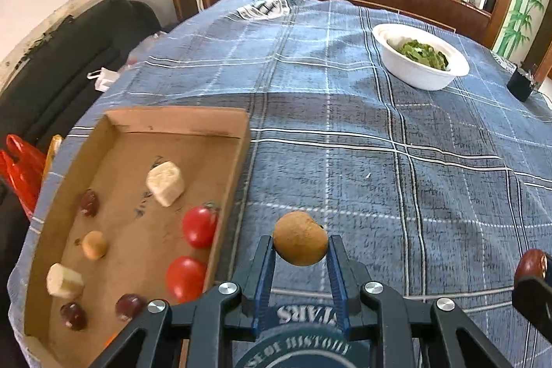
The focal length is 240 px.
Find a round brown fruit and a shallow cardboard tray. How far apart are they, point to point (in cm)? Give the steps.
Round brown fruit: pixel (299, 240), depth ≈ 10.9 cm
Shallow cardboard tray: pixel (206, 142), depth ≈ 23.5 cm
Gap across the image ≈ 11.8 cm
Depth gap = 23.5 − 10.9 = 12.6 cm
Straight-line distance = √(gap across the image² + depth gap²) = √(11.8² + 12.6²) = 17.3 cm
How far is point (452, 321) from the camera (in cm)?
5.4
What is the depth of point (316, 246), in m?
0.11
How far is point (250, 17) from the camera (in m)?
0.41
